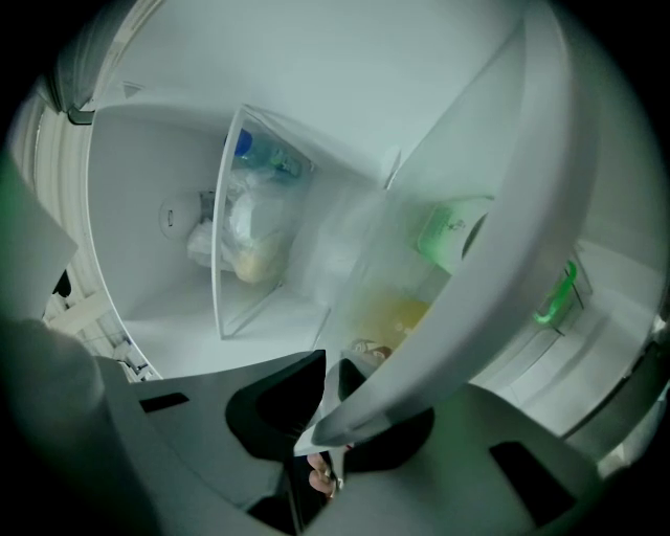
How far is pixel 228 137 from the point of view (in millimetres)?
134

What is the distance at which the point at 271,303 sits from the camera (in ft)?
1.464

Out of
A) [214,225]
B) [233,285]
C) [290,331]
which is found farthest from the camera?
[233,285]

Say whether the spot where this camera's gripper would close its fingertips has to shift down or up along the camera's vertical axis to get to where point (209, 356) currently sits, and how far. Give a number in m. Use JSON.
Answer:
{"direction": "down", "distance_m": 0.120}

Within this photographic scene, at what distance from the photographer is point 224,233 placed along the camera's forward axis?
12.35 inches

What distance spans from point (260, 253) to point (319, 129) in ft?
0.882

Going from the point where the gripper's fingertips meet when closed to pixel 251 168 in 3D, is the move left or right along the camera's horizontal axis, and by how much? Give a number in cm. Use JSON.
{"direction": "left", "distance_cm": 12.8}

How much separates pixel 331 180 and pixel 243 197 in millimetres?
241

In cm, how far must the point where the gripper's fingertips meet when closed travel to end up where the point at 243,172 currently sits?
28.2

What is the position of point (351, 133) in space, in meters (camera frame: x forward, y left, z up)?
(0.153, -0.021, 0.163)

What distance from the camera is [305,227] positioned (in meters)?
0.453

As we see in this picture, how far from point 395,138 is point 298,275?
44.9 cm

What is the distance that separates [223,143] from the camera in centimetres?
28.3

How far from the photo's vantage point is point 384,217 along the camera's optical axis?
370 mm

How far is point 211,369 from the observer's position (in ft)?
0.751

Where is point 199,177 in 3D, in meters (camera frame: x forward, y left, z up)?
(0.275, 0.317, 0.220)

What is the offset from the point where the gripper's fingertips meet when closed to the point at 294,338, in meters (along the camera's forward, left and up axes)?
(0.266, 0.091, -0.118)

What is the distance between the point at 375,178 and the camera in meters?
0.318

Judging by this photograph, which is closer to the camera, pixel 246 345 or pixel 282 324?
pixel 246 345

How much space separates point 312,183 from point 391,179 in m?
0.222

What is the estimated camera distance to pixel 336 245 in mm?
447

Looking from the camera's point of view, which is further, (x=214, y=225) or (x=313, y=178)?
(x=313, y=178)

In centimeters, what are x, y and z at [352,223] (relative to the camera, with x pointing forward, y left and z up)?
(41.4, -4.9, 12.6)

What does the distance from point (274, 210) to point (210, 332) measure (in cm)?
30.6

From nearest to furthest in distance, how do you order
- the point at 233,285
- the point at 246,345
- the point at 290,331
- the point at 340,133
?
1. the point at 340,133
2. the point at 246,345
3. the point at 290,331
4. the point at 233,285

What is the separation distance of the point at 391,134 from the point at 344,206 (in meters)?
0.278

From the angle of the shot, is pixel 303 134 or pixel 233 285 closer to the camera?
pixel 303 134
